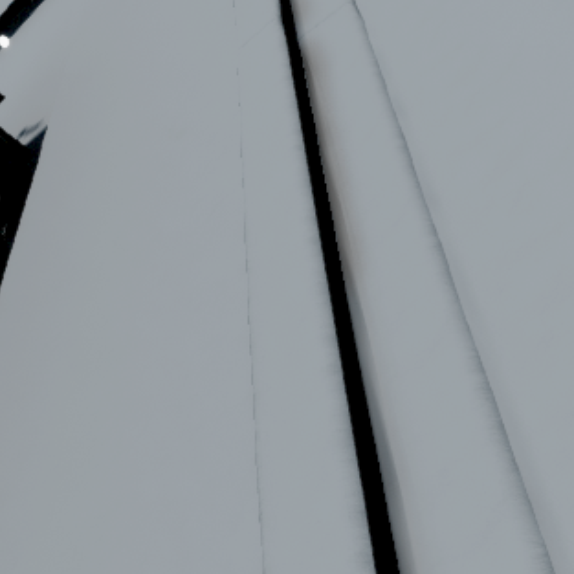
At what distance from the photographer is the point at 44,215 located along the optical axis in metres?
4.69

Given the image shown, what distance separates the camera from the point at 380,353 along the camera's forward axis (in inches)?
91.1

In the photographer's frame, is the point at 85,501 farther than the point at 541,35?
No

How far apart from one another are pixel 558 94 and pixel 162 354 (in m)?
2.00

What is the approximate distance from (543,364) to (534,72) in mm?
1343

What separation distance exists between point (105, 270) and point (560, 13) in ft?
8.71

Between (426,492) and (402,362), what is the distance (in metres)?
0.47

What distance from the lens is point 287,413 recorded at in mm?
2126

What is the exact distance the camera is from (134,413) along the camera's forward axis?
2.67 m

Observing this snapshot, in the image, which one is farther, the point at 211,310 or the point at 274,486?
the point at 211,310

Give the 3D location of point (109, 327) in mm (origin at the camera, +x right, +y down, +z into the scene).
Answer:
(-1030, 233, 3219)

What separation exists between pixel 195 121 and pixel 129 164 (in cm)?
64

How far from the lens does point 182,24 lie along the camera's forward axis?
4912 mm

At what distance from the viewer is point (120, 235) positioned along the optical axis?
368 cm

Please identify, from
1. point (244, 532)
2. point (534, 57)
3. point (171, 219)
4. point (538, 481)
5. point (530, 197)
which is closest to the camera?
point (538, 481)

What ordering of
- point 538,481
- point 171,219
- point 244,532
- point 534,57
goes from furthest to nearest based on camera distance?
1. point 171,219
2. point 534,57
3. point 244,532
4. point 538,481

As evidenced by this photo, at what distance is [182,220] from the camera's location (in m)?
3.31

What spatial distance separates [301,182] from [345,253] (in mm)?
404

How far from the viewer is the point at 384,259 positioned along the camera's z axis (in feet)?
8.38

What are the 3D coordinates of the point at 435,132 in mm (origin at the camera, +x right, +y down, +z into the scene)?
(648, -704, 2888)

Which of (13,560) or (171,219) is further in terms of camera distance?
(171,219)

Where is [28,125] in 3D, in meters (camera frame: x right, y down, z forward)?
(-3.91, -2.42, 8.32)

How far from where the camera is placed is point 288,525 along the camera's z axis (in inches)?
74.3
